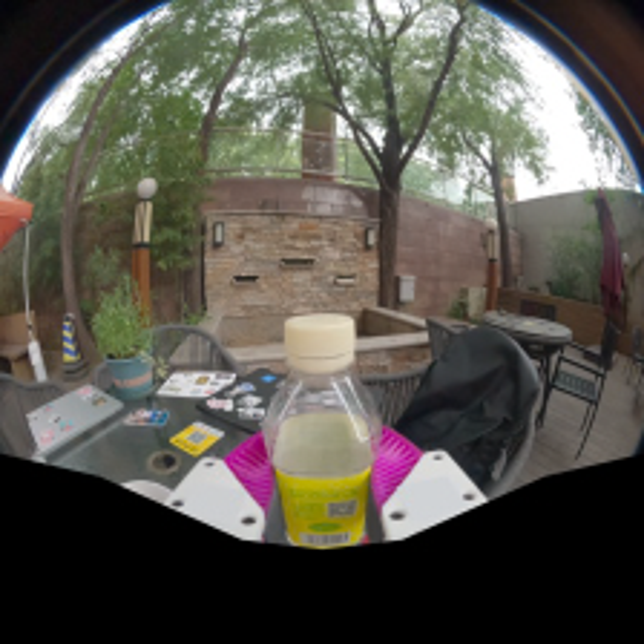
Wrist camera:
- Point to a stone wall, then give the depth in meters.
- x=288, y=245, 3.27 metres
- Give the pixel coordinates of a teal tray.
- teal tray not found
